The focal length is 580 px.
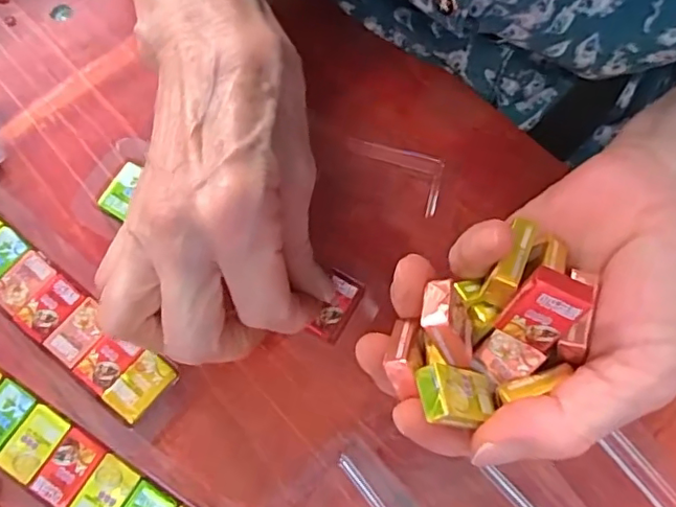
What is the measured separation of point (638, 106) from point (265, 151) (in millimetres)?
201

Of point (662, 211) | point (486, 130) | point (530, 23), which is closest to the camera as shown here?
point (662, 211)

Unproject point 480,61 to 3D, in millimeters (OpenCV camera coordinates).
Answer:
(65, -89, 275)

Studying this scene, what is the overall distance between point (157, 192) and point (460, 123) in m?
0.158

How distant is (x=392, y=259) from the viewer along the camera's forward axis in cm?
25.5

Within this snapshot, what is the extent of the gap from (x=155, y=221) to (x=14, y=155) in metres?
0.125

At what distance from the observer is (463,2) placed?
22.0cm

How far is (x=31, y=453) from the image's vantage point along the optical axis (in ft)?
0.695

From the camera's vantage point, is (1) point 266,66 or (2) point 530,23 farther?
(2) point 530,23

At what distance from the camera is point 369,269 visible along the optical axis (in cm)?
25.3

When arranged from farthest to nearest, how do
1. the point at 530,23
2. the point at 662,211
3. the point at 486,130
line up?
1. the point at 486,130
2. the point at 530,23
3. the point at 662,211

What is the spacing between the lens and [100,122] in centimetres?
27.0

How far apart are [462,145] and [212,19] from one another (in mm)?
132

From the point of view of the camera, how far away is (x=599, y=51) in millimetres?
238

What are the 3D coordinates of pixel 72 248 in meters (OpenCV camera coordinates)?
(-0.116, -0.002, 0.248)

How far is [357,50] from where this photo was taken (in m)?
0.300

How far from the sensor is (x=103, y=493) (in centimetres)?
20.8

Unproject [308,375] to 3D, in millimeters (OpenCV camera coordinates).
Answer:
(-12, 49, 234)

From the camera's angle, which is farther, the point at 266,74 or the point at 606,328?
the point at 266,74

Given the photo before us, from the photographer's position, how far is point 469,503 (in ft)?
0.723

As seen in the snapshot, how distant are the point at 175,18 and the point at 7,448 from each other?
171 mm

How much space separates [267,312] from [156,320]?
0.130 feet

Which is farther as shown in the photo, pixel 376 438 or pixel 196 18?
pixel 376 438
